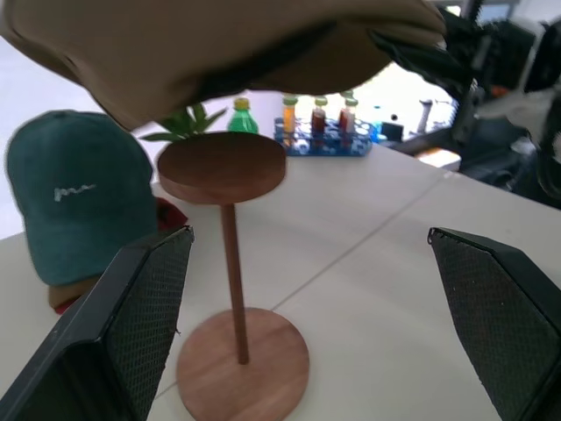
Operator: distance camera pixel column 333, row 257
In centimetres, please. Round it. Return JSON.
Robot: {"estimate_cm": 51}
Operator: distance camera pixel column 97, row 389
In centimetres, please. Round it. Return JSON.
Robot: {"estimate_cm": 6}
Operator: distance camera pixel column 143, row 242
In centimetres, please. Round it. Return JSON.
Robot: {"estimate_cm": 8}
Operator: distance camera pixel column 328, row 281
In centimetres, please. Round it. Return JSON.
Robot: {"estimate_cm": 47}
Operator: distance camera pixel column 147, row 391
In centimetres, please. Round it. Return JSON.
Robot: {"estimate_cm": 7}
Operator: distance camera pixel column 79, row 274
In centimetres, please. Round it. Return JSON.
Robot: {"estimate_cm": 41}
